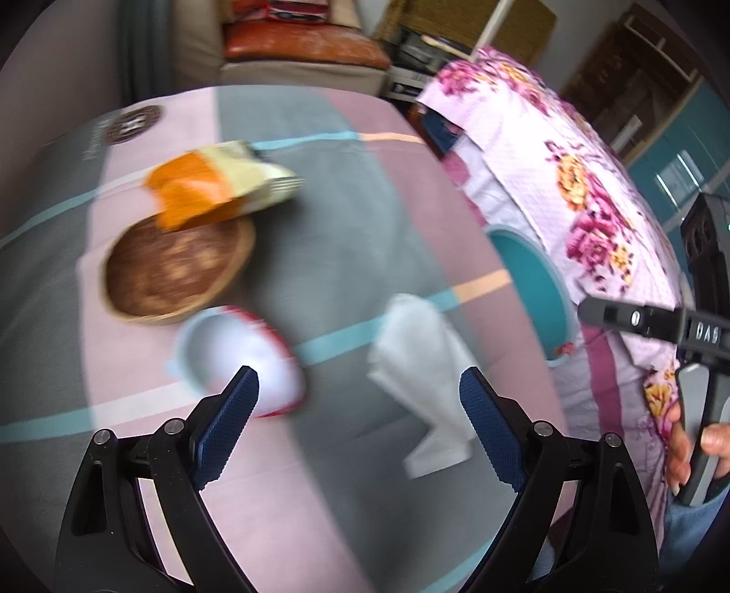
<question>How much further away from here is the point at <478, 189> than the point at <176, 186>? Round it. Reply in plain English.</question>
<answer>Subtracting the depth of the point at <176, 186> from that of the point at <478, 189> gives 0.45 metres.</answer>
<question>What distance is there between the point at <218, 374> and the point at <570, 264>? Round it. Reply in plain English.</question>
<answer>The point at <570, 264> lies at a distance from the point at <218, 374> of about 0.57 metres.</answer>
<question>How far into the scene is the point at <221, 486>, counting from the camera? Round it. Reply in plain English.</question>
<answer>The scene depth at the point at <221, 486> is 0.12 metres.</answer>
